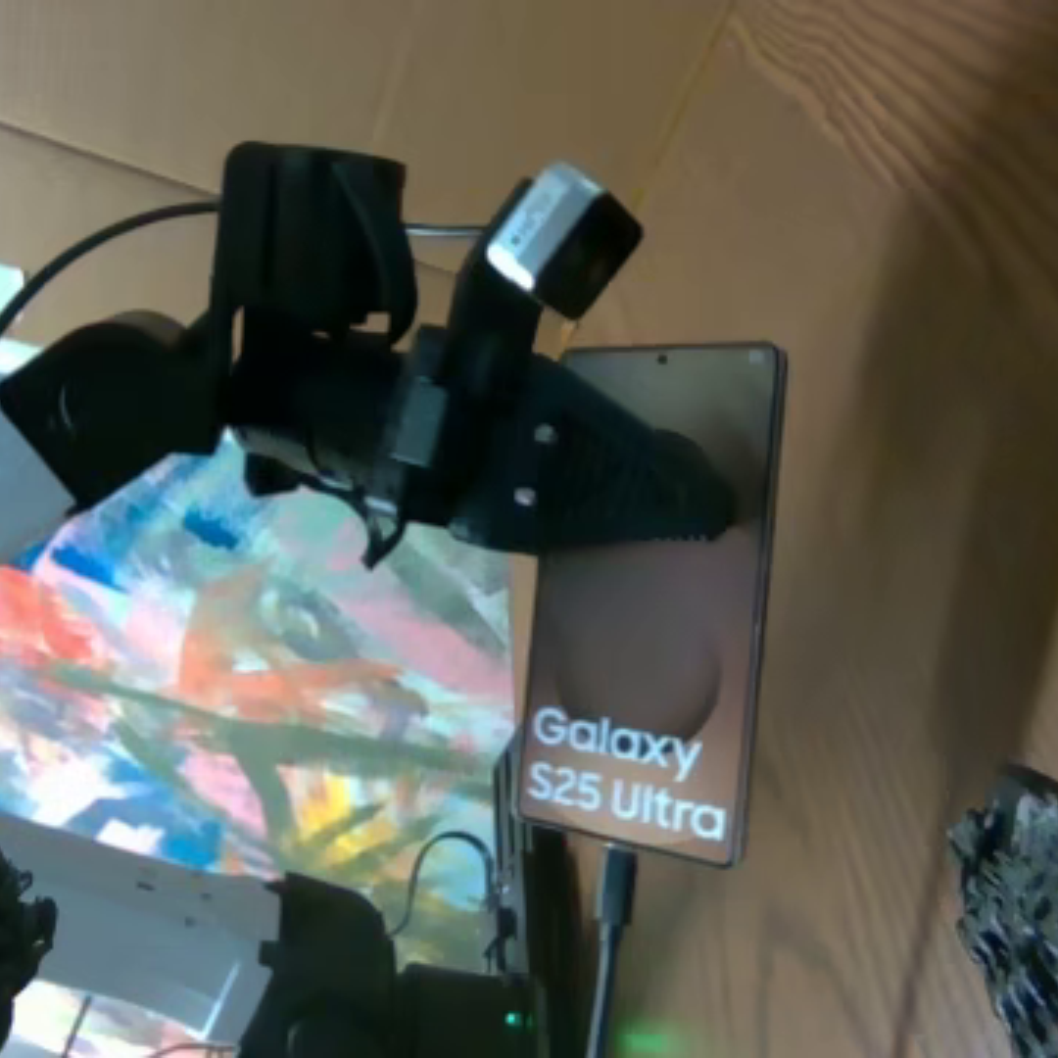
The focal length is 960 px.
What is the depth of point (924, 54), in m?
0.425
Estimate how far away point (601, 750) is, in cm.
30.8
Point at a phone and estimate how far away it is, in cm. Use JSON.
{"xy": [653, 606], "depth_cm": 30.2}
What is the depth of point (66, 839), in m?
0.443
